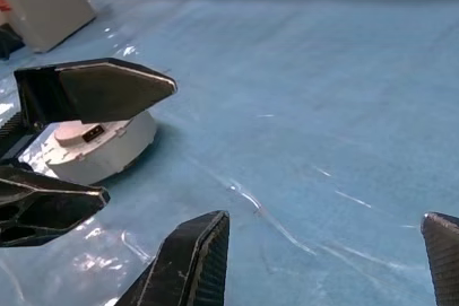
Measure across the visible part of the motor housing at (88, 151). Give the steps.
Actual size ≈ 8.4 cm
Edges: (42, 158), (152, 143)
Apparent size = sqrt((152 - 42)^2 + (158 - 143)^2) = 111 px
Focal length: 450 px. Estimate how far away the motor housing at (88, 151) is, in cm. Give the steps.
Depth = focal length * actual size / apparent size = 450 * 8.4 / 111 = 34.1 cm
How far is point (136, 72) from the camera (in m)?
0.186
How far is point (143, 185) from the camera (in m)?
0.333
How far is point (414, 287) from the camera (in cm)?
18.9
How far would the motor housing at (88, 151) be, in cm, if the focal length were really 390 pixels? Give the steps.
Depth = focal length * actual size / apparent size = 390 * 8.4 / 111 = 29.5 cm
